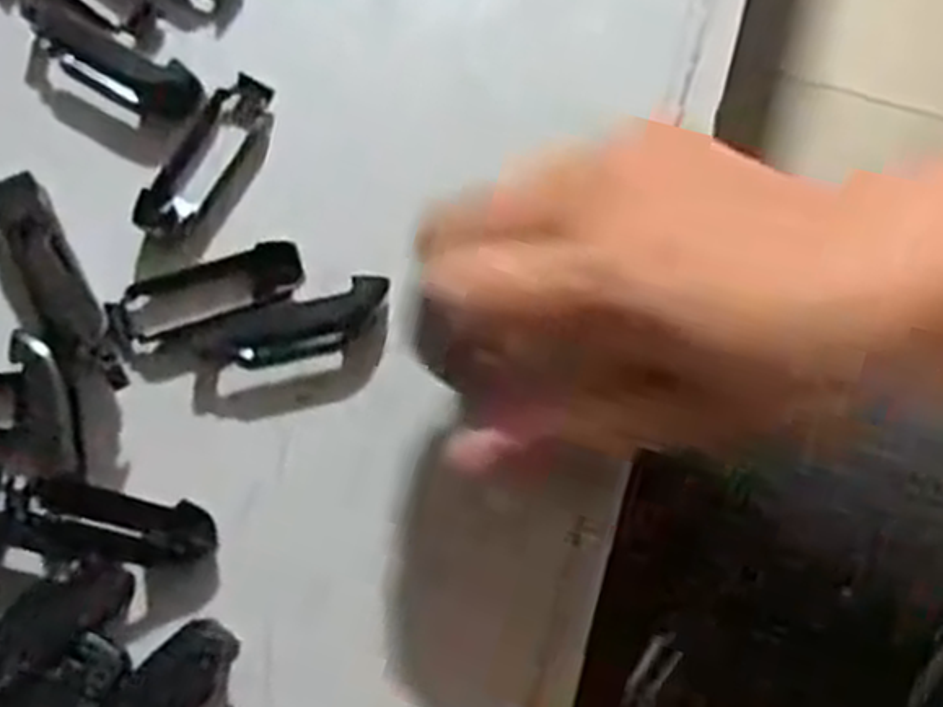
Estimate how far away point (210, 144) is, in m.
0.354
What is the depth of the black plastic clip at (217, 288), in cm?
35.0
